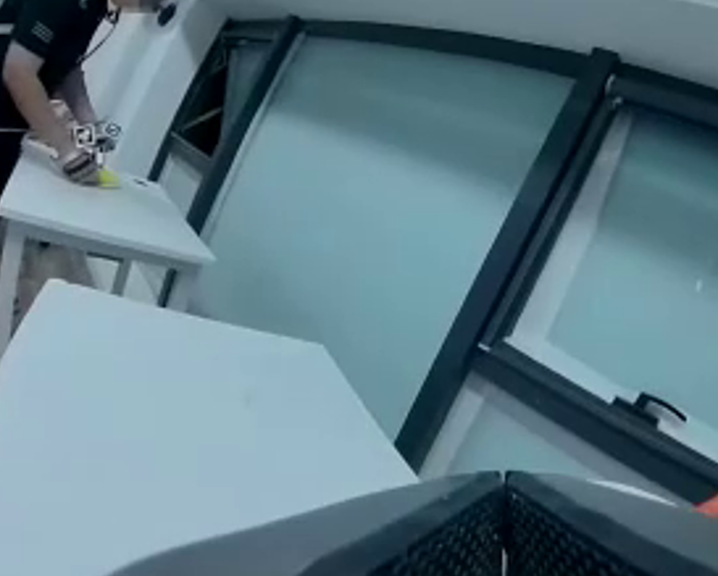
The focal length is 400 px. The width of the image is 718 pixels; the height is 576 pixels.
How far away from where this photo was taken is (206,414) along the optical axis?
0.618m

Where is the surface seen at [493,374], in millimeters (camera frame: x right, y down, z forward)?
(332, 228, 964)

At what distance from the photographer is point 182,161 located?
250.3 centimetres

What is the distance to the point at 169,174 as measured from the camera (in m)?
2.601

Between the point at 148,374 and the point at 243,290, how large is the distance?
3.995 feet

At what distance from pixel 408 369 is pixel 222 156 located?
1.480m

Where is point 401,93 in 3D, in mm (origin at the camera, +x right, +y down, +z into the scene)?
(124, -716, 1382)

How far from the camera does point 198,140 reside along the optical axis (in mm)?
2500

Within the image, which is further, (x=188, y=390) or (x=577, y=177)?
(x=577, y=177)

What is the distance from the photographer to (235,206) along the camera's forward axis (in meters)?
1.993

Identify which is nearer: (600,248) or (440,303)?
(600,248)

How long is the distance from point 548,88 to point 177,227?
126.7 centimetres

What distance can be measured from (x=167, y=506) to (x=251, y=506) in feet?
0.336

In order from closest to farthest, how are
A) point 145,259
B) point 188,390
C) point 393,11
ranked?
point 188,390 → point 145,259 → point 393,11

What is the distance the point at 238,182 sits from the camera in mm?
2015

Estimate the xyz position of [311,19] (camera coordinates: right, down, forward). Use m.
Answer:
(-0.304, -1.297, 1.792)

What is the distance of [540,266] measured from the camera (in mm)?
947

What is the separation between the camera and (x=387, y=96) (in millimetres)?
1425

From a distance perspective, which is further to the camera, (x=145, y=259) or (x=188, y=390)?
(x=145, y=259)

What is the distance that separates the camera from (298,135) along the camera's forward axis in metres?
1.741

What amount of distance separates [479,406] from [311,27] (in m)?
1.860

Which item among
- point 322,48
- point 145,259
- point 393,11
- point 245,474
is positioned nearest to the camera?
point 245,474

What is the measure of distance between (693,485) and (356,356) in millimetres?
1044
